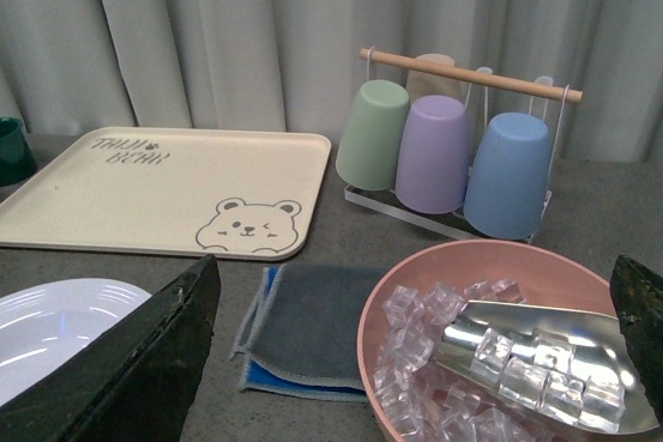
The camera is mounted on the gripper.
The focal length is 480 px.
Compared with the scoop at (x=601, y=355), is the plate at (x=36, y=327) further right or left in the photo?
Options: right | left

left

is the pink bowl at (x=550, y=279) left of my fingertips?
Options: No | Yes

No

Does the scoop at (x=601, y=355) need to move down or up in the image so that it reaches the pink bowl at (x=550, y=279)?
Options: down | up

up

